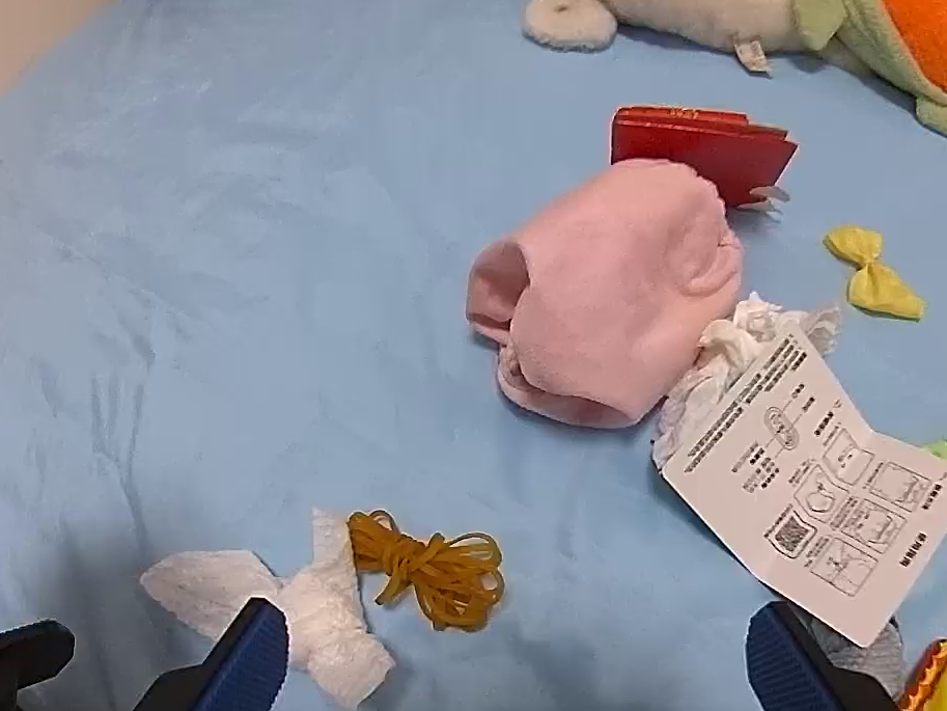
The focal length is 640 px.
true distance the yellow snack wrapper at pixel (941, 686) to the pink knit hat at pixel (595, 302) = 21.4 cm
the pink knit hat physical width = 8.8 cm
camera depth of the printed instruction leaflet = 24.9 cm
